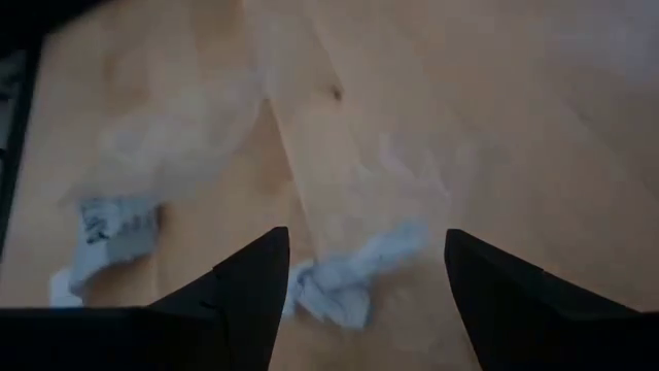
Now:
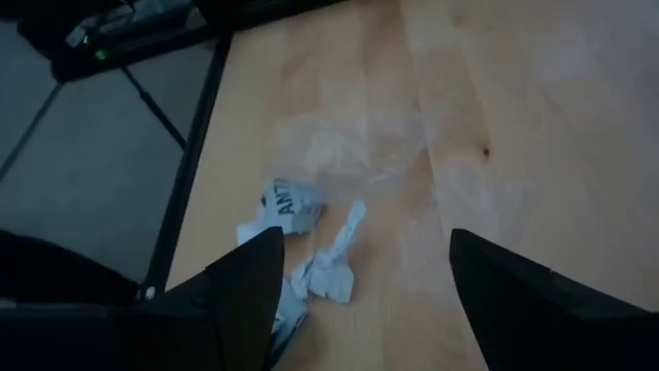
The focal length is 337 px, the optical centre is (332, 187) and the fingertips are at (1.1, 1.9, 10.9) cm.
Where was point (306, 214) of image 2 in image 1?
[132, 232]
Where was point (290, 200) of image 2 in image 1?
[102, 221]
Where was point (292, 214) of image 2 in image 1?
[107, 240]
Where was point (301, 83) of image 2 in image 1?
[127, 74]
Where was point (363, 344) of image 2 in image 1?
out of view
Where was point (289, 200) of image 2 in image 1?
[100, 222]
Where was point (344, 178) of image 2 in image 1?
[178, 170]
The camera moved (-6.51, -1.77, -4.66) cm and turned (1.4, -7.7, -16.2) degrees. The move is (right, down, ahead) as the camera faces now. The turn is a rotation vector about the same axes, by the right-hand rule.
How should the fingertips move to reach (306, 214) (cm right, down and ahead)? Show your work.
Match in image 1: (132, 232)
Lens distortion: small
Corrected for the turn = (132, 232) rotated by (-1.4, 7.7, 16.2) degrees = (183, 189)
Shift in x = 183 - 306 = -123 px
Pixels from centre = 183 - 332 = -149 px
Depth = (focal length * move right - pixels from centre * move ahead) / shift = (337 * (-6.51) - (-149) * (-4.66)) / (-123) = (-2193.87 - 694.34) / (-123) = -2888.21 / (-123) = 23.5 cm
Right of the camera = (x - centre x) * depth / focal length = (306 - 332) * 23.5 / 337 = -1.8 cm
Down from the camera = (y - centre y) * depth / focal length = (214 - 187) * 23.5 / 337 = 1.9 cm
Offset = (right, down, depth) - fingertips = (-1.8, 1.9, 23.5) - (1.1, 1.9, 10.9) = (-2.9, 0.0, 12.6) cm
Would the fingertips close on that exact spot? no
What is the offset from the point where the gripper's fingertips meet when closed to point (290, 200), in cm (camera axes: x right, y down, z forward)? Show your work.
Match in image 1: (102, 221)
Lens distortion: small
Corrected for the turn = (102, 221) rotated by (-1.4, 7.7, 16.2) degrees = (161, 172)
Shift in x = 161 - 290 = -129 px
Pixels from centre = 161 - 332 = -171 px
Depth = (focal length * move right - pixels from centre * move ahead) / shift = (337 * (-6.51) - (-171) * (-4.66)) / (-129) = (-2193.87 - 796.86) / (-129) = -2990.73 / (-129) = 23.2 cm
Right of the camera = (x - centre x) * depth / focal length = (290 - 332) * 23.2 / 337 = -2.9 cm
Down from the camera = (y - centre y) * depth / focal length = (200 - 187) * 23.2 / 337 = 0.9 cm
Offset = (right, down, depth) - fingertips = (-2.9, 0.9, 23.2) - (1.1, 1.9, 10.9) = (-4.0, -1.0, 12.3) cm
Would the fingertips close on that exact spot? no
